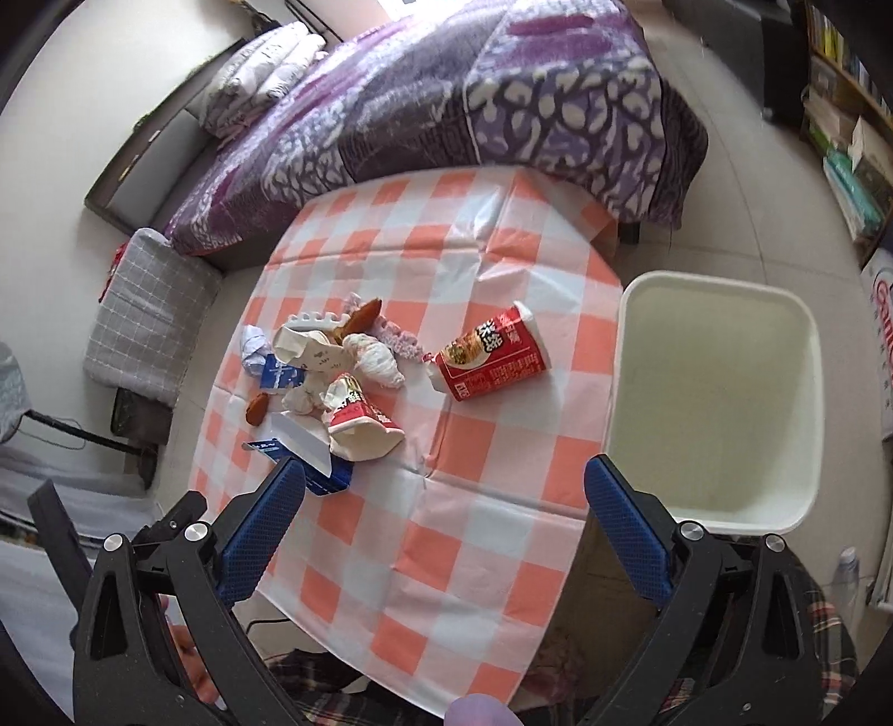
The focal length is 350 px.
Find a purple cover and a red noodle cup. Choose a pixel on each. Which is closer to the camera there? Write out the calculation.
Purple cover: pixel (553, 86), depth ≈ 32.7 cm
Red noodle cup: pixel (503, 351), depth ≈ 27.5 cm
Comparison: 27.5 < 32.7
Closer to the camera: red noodle cup
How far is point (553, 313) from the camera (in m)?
0.311
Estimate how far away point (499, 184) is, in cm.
40.9
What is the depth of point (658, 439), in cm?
25.5
